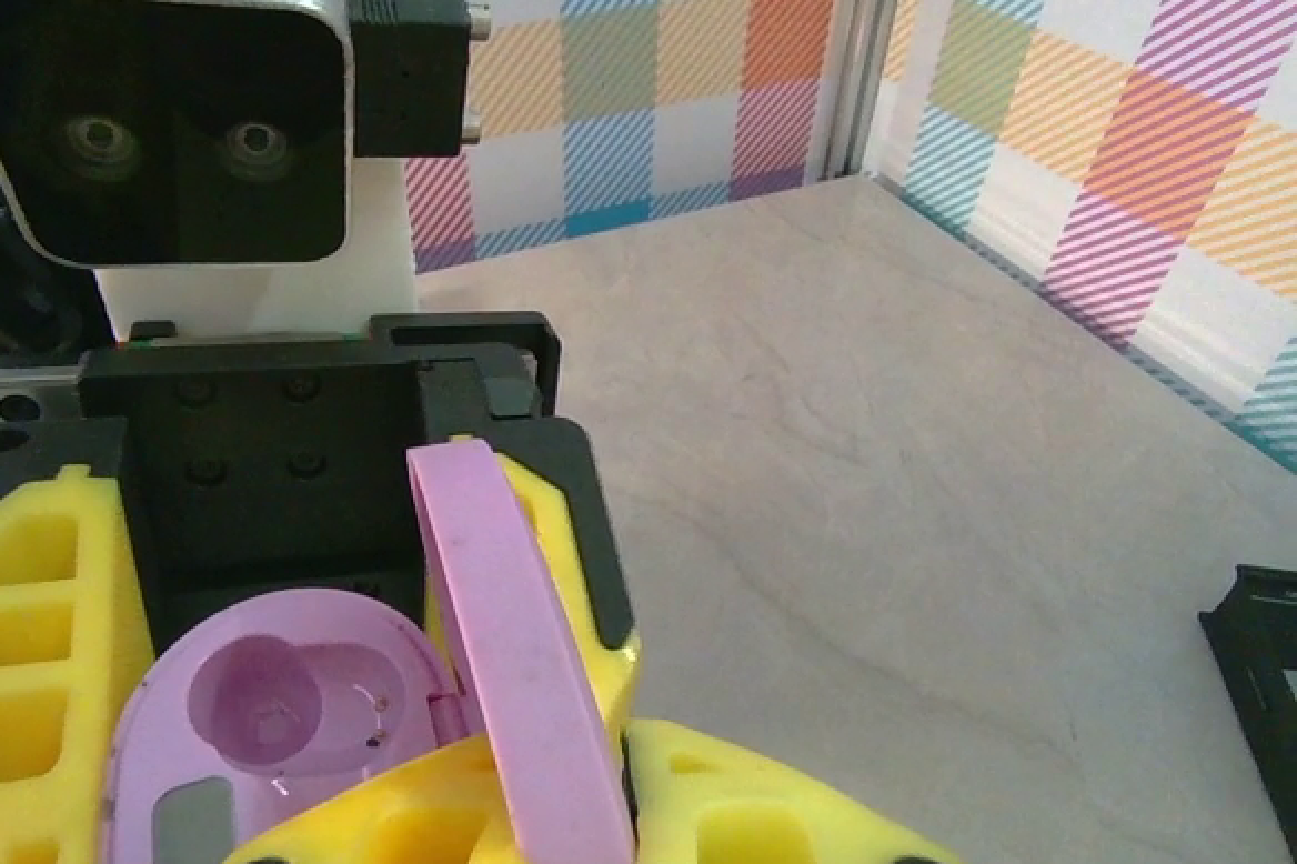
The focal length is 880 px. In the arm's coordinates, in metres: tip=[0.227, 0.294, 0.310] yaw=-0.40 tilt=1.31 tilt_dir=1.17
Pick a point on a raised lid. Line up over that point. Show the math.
Raised lid: pixel (507, 636)
Spot straight below the gripper: (589, 767)
Offset right in the image ≈ -0.007 m
Offset up in the image ≈ -0.004 m
Image right, in the arm's axes = (cos(yaw), sin(yaw)) = (cos(-0.40), sin(-0.40)) = (0.921, -0.389)
Image up, in the arm's axes = (-sin(yaw), cos(yaw)) = (0.389, 0.921)
Move = offset right × image right + offset up × image up = -0.007 × (0.921, -0.389) + (-0.004) × (0.389, 0.921) = (-0.008, -0.001) m
New position = tip + move = (0.227, 0.294) + (-0.008, -0.001) = (0.219, 0.293) m
Distance to move = √((-0.008)² + (-0.001)²) = 0.008 m
Lined up before the move (within 0.02 m)? 0.008 < 0.02, so yes
